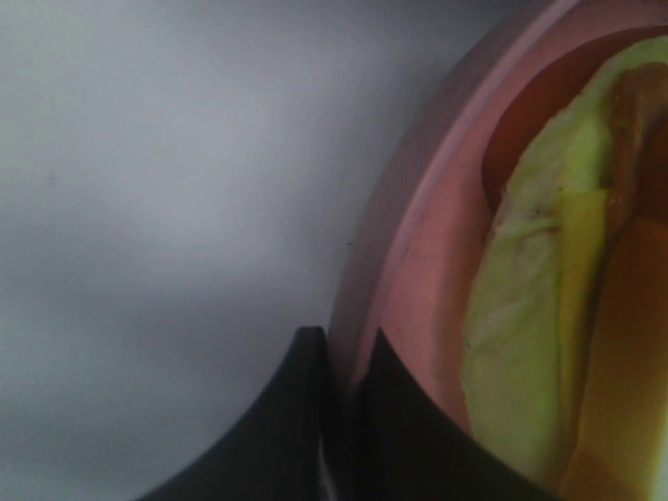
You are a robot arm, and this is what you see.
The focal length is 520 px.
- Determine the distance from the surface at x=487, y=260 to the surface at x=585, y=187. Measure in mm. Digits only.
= 27
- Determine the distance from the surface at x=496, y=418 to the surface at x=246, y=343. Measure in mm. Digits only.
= 127
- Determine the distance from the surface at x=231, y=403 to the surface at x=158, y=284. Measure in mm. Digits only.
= 66
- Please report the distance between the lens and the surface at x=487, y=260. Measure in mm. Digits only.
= 124
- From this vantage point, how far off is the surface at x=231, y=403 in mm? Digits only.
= 233
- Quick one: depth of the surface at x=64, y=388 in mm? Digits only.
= 200
